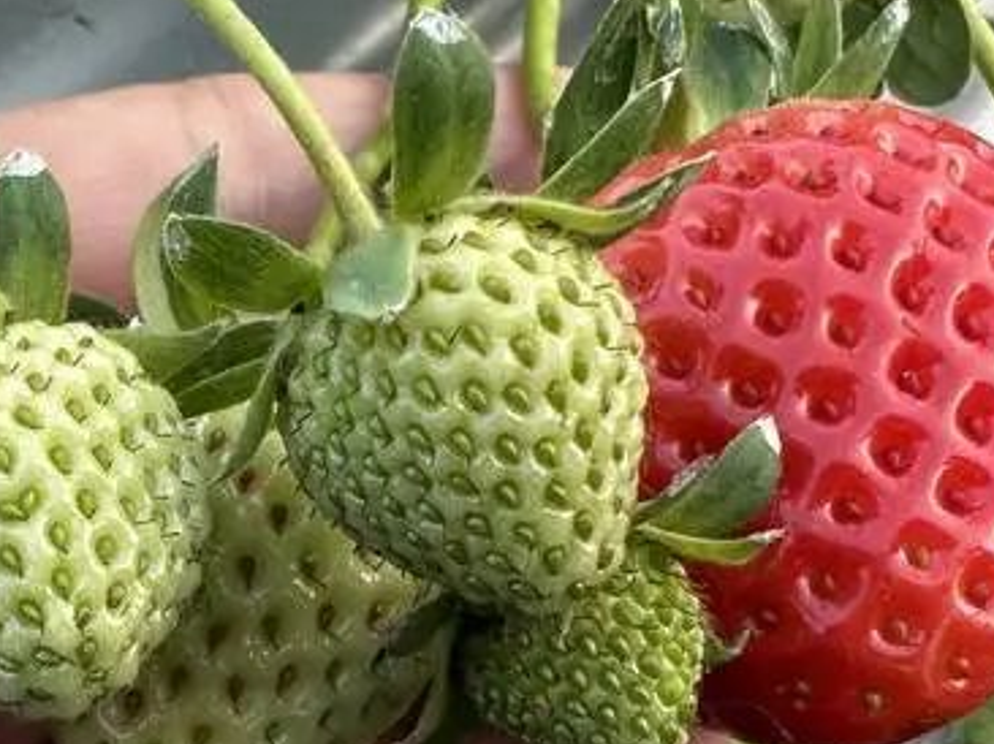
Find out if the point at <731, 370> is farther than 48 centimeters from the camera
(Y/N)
N
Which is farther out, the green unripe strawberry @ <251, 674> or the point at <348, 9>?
That's the point at <348, 9>.
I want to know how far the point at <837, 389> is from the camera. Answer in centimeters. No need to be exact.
Roughly 27 centimeters from the viewpoint.
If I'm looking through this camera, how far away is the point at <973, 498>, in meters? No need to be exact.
It's about 0.27 meters away.
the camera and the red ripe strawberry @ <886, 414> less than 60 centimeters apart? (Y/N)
Y
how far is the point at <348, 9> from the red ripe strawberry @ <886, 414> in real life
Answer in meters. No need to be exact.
0.15 meters
